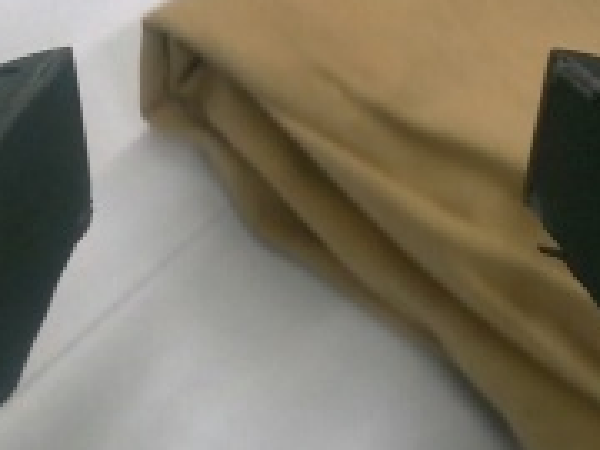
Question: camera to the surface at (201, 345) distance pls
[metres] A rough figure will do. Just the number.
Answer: 0.15

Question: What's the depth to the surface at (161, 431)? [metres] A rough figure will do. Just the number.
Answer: 0.14

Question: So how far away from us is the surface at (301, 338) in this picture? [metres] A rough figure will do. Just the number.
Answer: 0.15

